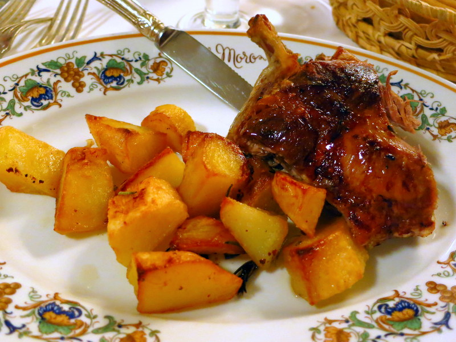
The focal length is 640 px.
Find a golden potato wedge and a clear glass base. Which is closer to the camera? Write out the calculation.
Golden potato wedge: pixel (178, 281), depth ≈ 29.1 cm
Clear glass base: pixel (212, 23), depth ≈ 52.7 cm
Compare the depths: 29.1 < 52.7
Closer to the camera: golden potato wedge
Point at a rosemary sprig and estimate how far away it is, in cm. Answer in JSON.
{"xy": [245, 274], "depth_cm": 31.7}
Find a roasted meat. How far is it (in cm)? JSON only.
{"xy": [339, 138], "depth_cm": 32.3}
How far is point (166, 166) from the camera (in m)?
0.342
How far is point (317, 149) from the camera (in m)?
0.323
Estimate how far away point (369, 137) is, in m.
0.319
